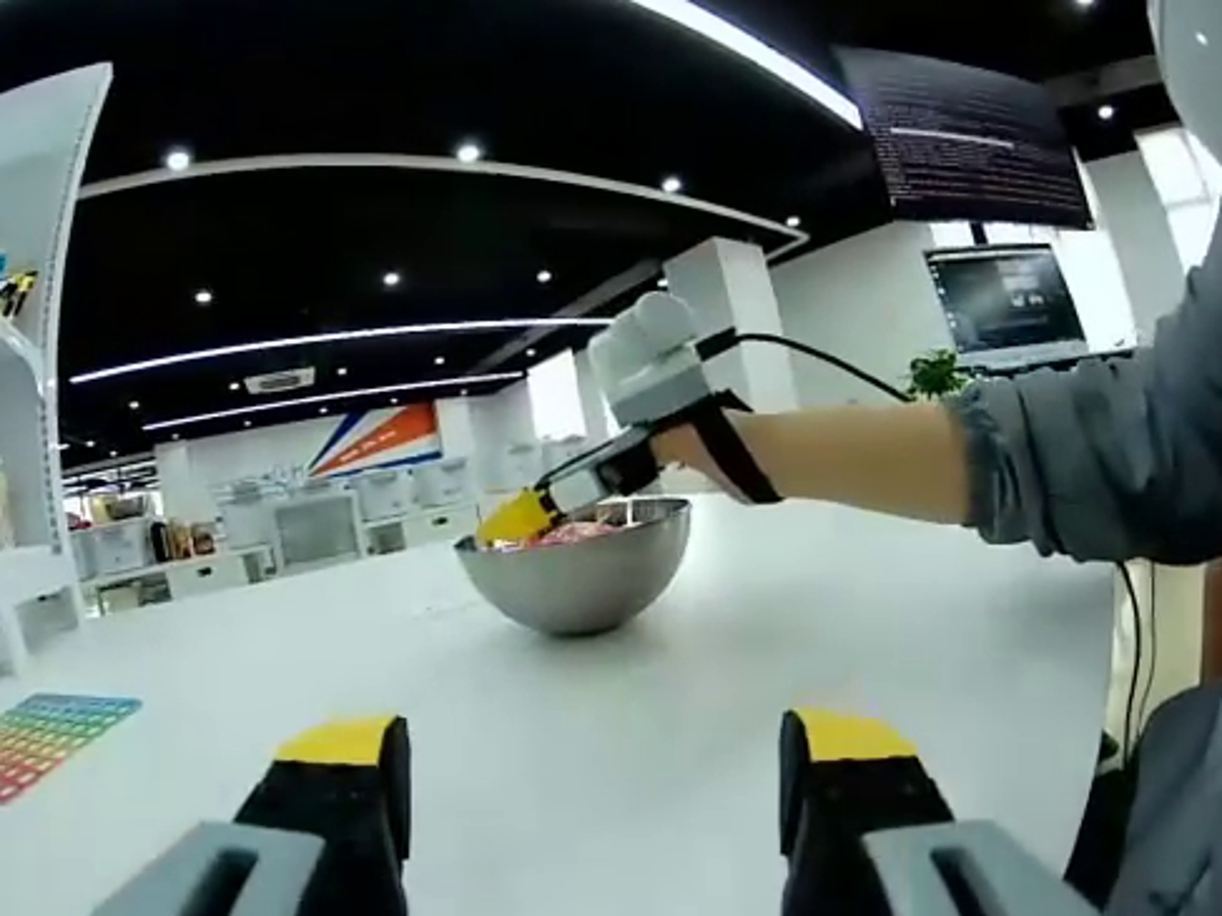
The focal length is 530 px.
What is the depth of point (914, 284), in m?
4.08
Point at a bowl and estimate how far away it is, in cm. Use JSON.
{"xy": [580, 588], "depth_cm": 35.8}
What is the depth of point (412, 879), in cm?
14.9
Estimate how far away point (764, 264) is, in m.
4.66
